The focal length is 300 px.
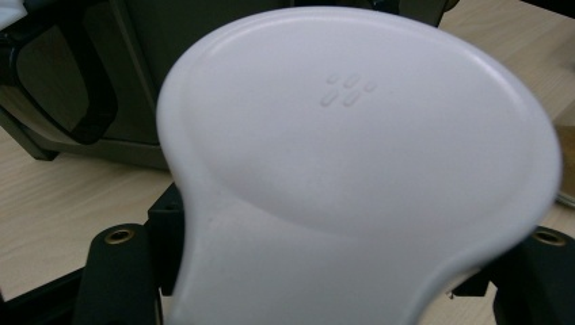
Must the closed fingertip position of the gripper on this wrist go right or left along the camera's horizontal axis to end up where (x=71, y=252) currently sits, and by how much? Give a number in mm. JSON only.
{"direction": "left", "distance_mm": 124}

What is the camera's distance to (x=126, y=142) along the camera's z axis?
0.559 feet

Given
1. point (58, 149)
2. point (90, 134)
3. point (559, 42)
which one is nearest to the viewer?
point (90, 134)

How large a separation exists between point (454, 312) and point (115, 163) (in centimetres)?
21.5

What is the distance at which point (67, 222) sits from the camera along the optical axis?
16.4 cm

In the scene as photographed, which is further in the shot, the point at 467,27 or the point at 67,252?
the point at 467,27

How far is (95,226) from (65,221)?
1.8 centimetres

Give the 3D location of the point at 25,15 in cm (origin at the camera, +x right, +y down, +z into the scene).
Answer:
(-9.1, -5.1, 10.2)

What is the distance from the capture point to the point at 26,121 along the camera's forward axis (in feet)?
0.384

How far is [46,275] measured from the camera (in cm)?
14.6

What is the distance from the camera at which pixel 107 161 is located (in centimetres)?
19.2

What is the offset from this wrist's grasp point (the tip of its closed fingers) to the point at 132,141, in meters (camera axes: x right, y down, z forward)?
(-0.099, -0.020, 0.056)

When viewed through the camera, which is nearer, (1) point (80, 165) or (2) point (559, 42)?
(1) point (80, 165)

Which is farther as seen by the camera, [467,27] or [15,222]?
[467,27]

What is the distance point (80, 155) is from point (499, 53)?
40.7 cm

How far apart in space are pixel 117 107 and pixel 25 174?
9.3cm

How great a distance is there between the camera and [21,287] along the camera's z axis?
5.56 inches

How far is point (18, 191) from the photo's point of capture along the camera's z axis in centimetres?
17.5

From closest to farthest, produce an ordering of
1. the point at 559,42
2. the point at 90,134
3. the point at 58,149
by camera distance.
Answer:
the point at 90,134
the point at 58,149
the point at 559,42

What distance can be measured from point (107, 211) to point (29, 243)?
0.039 m

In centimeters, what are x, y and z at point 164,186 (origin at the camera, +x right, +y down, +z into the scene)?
(-7.7, 1.5, 18.3)

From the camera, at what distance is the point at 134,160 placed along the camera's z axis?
7.23 inches

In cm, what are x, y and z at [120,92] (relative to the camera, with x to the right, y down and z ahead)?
(-8.2, -3.4, 14.3)

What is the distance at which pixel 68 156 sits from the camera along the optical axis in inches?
7.65

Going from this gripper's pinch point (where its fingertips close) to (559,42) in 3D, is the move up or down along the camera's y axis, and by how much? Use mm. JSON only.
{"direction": "up", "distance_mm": 148}

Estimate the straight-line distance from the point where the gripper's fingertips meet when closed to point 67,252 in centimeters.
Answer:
13.8
